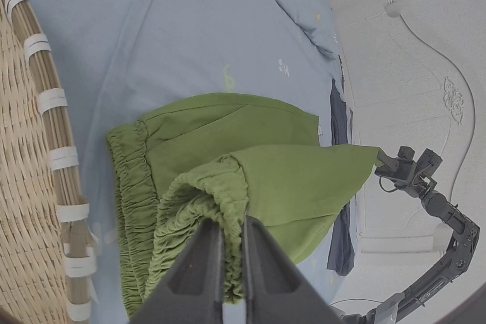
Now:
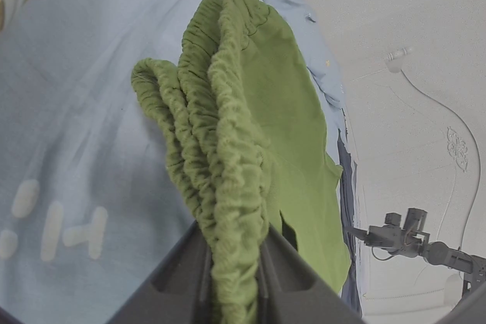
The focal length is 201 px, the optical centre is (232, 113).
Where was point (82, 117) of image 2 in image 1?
[95, 170]
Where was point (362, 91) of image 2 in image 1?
[359, 36]
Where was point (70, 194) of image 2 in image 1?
[103, 220]
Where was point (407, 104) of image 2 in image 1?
[404, 51]
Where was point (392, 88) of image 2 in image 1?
[389, 34]
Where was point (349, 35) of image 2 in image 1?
out of view
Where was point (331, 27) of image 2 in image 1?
out of view
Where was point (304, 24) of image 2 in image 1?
out of view
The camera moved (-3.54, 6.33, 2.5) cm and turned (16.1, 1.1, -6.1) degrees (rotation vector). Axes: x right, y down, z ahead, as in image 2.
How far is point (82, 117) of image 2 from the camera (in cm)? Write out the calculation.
In image 1: (95, 170)
Lens distortion: too large to triangulate
Estimated depth ~ 8.7 cm
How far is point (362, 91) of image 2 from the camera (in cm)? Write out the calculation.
In image 1: (359, 36)
Lens distortion: too large to triangulate
Estimated depth ~ 111.1 cm
